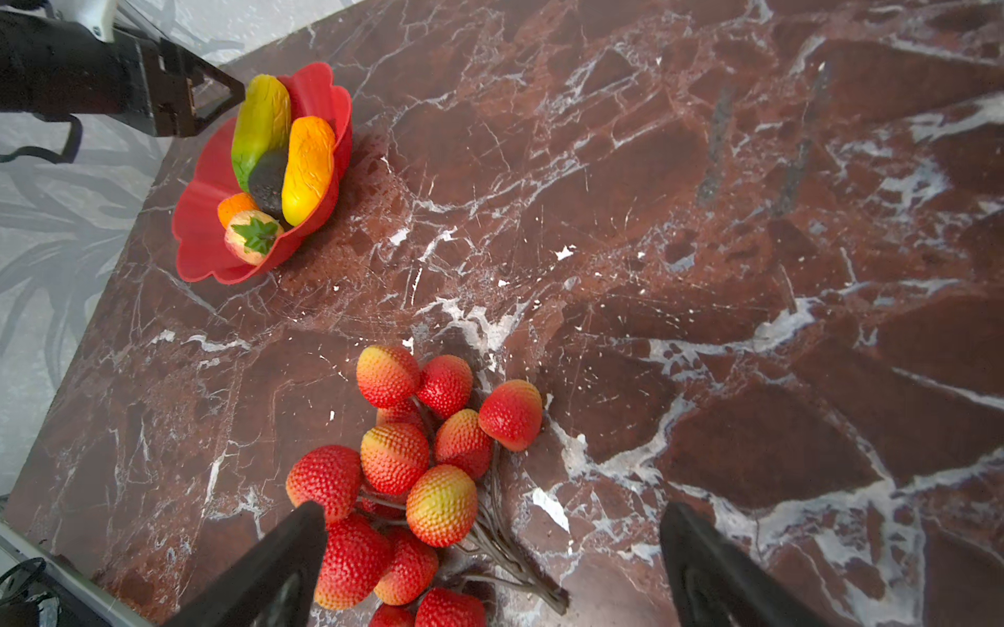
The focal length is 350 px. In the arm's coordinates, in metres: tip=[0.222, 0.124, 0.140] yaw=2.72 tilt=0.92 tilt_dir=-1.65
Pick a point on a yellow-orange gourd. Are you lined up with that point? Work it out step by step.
Yellow-orange gourd: at (311, 136)
Spot straight below the gripper: (577, 488)
Offset right in the image ≈ -0.231 m
Offset up in the image ≈ 0.311 m
Image right, in the arm's axes = (cos(yaw), sin(yaw)) = (cos(2.72), sin(2.72)) = (-0.912, 0.409)
Image up, in the arm's axes = (-sin(yaw), cos(yaw)) = (-0.409, -0.912)
Move = offset right × image right + offset up × image up = -0.231 × (-0.912, 0.409) + 0.311 × (-0.409, -0.912) = (0.083, -0.378) m
Goal = tip + move = (0.222, 0.124) + (0.083, -0.378) = (0.305, -0.254) m
Length of the move = √(0.083² + (-0.378)²) = 0.387 m
Lined up (within 0.02 m)? 0.387 ≥ 0.02, so no
